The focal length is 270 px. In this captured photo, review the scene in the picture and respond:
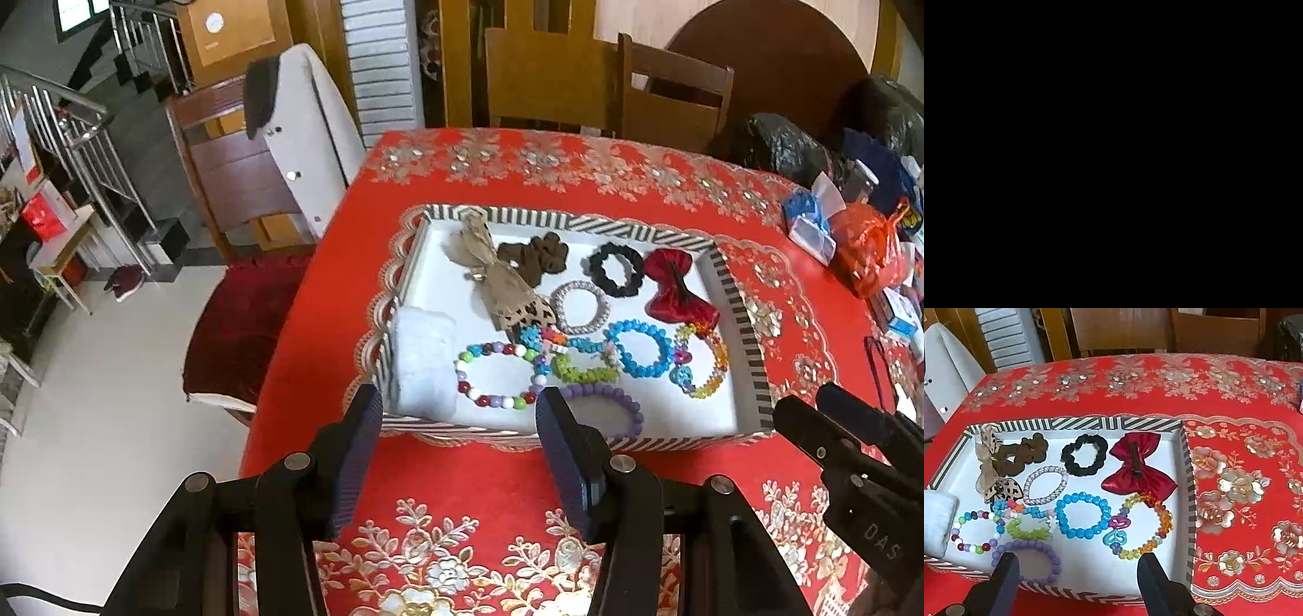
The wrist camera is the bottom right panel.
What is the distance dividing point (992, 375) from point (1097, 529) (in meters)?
0.55

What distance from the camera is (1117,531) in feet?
0.88

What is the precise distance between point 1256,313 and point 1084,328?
67.1 centimetres

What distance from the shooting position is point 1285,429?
375mm

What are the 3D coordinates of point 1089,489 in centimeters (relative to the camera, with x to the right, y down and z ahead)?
(-2.8, 3.3, 31.2)

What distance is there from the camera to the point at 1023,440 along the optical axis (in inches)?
13.80

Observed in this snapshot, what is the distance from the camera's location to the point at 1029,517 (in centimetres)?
28.9

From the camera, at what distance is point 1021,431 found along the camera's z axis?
379mm

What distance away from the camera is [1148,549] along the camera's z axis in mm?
253

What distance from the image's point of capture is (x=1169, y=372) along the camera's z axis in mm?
513

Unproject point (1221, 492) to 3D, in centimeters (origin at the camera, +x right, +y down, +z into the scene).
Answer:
(12.9, 3.3, 29.7)

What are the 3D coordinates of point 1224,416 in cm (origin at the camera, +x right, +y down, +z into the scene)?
(18.1, -7.7, 40.1)

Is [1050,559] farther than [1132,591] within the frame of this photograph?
Yes

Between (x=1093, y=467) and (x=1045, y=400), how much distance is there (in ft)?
0.71

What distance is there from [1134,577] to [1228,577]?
0.312ft

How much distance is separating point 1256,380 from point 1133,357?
27.8 centimetres

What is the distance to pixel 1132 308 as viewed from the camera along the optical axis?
33.34 inches

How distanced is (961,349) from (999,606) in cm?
91.9

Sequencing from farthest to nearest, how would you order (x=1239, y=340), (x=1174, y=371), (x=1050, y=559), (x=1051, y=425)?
1. (x=1239, y=340)
2. (x=1174, y=371)
3. (x=1051, y=425)
4. (x=1050, y=559)

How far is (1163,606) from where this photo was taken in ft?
0.27

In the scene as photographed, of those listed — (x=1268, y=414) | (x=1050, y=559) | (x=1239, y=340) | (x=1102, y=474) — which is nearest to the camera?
(x=1050, y=559)

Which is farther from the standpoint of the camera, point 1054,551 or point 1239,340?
point 1239,340
